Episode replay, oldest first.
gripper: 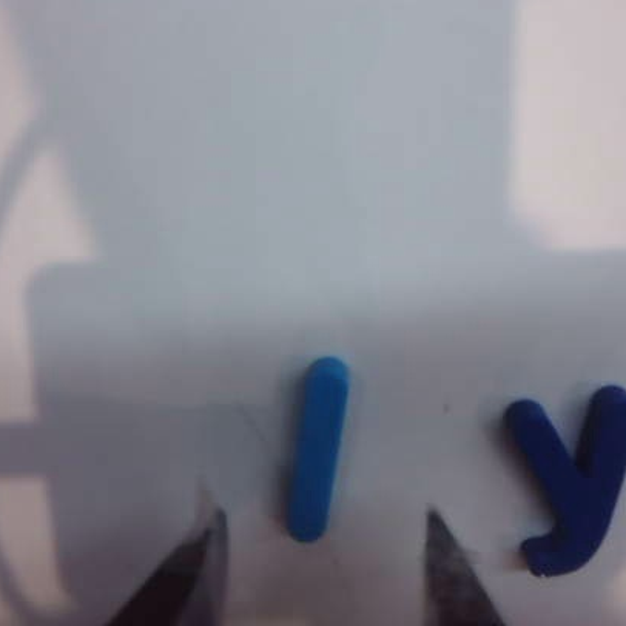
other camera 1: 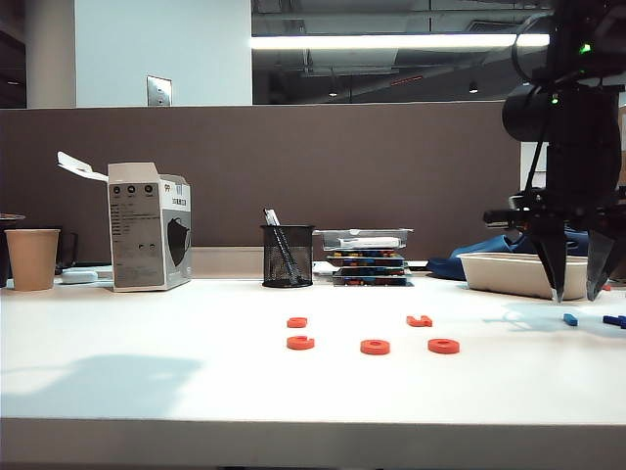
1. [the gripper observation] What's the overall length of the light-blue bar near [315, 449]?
3.4 cm
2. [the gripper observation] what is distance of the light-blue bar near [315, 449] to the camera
12.1 cm
